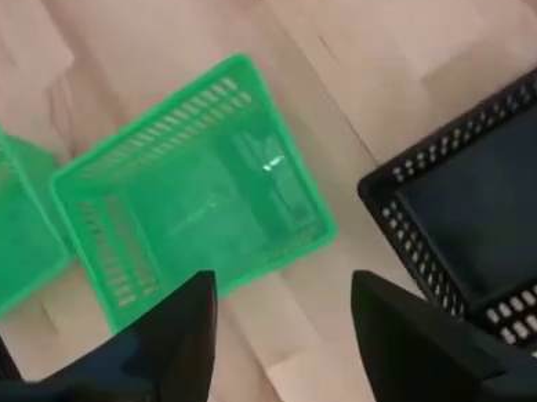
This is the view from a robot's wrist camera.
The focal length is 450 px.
If you covered the half of the photo that does show the black basket at column 532, row 206, which half would stay visible, left or right?
left
If this photo were rotated 180 degrees, would the black basket at column 532, row 206 end up right of centre?
no
